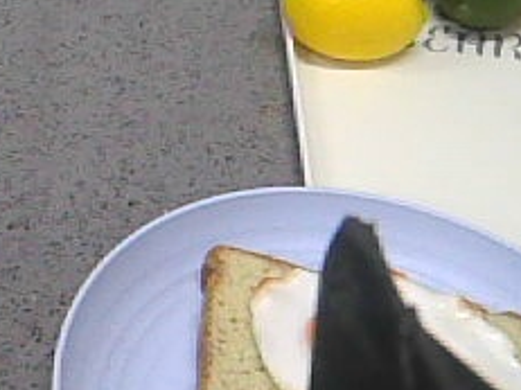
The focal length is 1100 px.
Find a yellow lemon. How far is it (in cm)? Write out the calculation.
Pixel: (352, 7)
Endpoints: (283, 6), (427, 6)
Size in the image = 427 − 283 = 144 px
True size ≈ 7.7 cm
Distance = focal length × true size ÷ size in the image = 1100 × 7.7 ÷ 144 = 58.8 cm
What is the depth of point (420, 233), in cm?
46.1
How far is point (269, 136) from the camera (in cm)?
55.1
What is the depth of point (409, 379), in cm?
9.6
